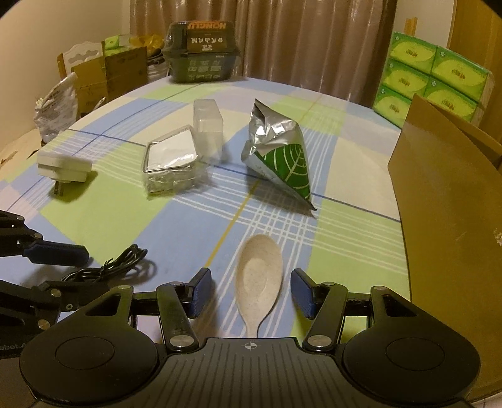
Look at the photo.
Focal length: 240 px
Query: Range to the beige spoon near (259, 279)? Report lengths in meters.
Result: About 0.149 meters
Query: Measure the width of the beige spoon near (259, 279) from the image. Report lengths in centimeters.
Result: About 3.1 centimeters
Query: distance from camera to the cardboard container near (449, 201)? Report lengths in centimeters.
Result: About 13.5 centimeters
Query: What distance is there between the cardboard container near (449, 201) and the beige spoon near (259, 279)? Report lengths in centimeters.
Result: About 16.1 centimeters
